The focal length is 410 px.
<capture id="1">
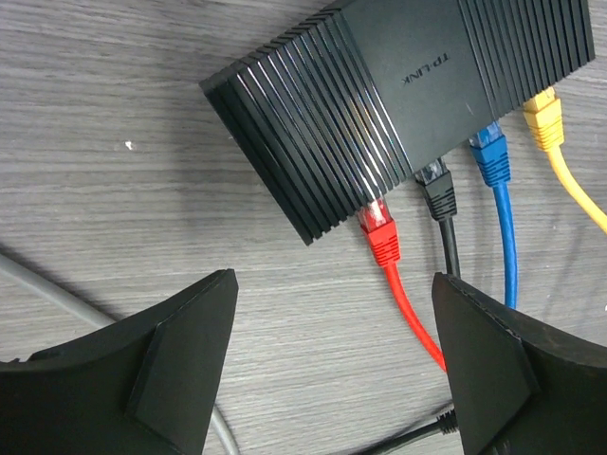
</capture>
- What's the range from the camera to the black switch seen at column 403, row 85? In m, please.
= 0.141
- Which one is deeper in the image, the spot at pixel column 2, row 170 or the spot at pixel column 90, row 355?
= spot at pixel column 2, row 170
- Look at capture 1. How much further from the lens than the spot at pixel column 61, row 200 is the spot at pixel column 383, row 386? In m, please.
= 0.082
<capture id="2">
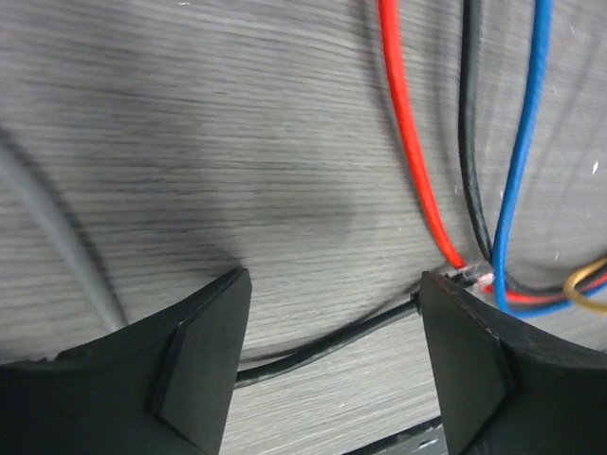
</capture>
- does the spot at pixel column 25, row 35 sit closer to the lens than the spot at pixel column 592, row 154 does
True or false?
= true
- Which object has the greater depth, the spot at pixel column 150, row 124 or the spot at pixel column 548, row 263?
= spot at pixel column 548, row 263
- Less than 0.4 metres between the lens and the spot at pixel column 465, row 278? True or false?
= true
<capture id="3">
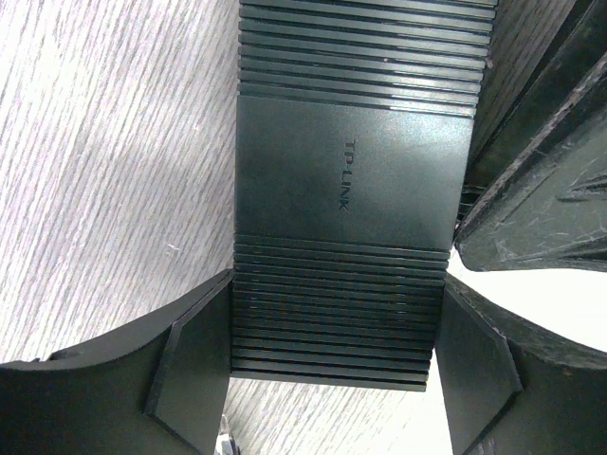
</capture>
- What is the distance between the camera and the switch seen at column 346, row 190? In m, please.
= 0.115
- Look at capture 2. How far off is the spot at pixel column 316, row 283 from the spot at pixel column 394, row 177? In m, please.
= 0.054
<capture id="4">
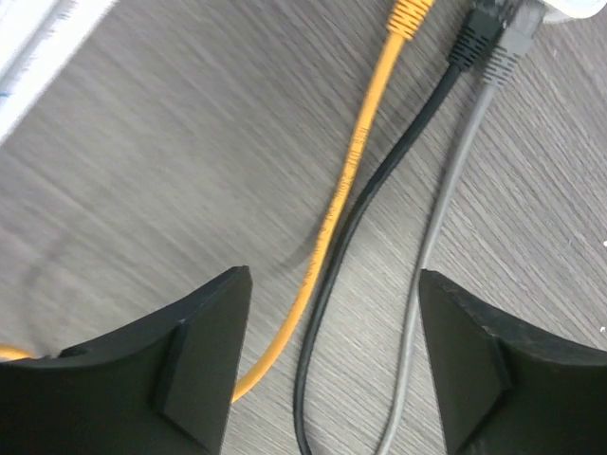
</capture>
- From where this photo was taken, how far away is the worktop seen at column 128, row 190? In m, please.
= 0.202
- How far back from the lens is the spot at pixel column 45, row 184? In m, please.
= 0.202
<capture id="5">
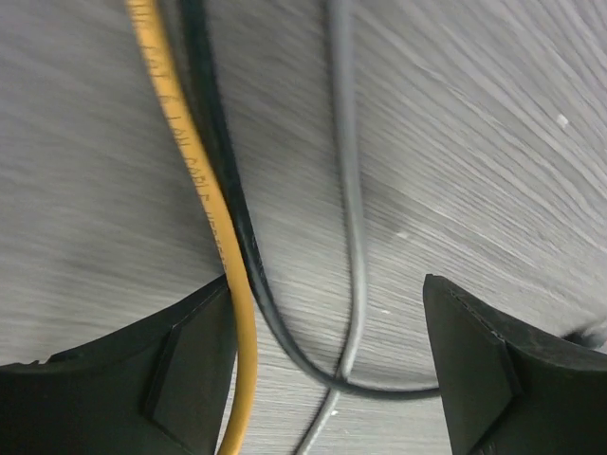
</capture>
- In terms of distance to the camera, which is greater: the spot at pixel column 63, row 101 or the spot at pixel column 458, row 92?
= spot at pixel column 458, row 92
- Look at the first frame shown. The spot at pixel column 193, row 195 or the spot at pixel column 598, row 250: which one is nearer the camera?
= spot at pixel column 193, row 195
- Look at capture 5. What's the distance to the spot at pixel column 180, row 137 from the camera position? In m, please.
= 0.112
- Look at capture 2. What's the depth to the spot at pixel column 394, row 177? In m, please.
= 0.164
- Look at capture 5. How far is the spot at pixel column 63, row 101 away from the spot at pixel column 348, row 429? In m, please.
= 0.234
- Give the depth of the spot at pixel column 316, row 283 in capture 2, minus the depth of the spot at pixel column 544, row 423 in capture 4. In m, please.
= 0.114
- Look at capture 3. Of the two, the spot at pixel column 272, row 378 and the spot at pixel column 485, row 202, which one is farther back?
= spot at pixel column 272, row 378
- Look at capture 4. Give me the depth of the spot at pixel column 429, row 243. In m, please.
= 0.203
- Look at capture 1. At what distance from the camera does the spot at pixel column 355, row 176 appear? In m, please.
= 0.150
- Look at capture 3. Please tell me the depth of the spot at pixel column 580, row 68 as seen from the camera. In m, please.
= 0.104
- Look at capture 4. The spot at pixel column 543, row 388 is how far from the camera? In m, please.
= 0.057
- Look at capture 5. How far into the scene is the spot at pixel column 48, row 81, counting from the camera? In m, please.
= 0.101
